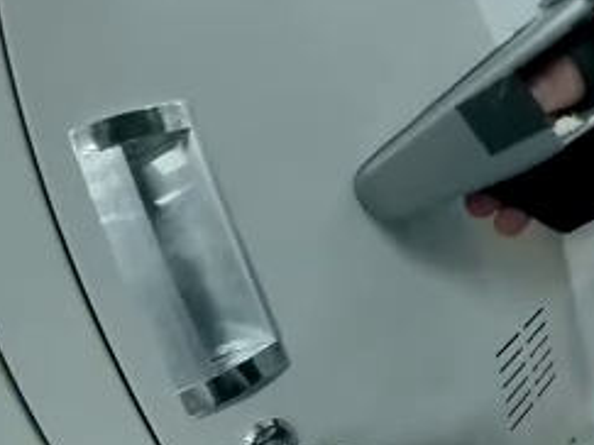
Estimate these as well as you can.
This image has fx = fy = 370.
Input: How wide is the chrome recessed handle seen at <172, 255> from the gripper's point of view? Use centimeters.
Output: around 4.2 centimetres
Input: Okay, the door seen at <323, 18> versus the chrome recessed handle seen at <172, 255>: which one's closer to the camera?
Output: the chrome recessed handle
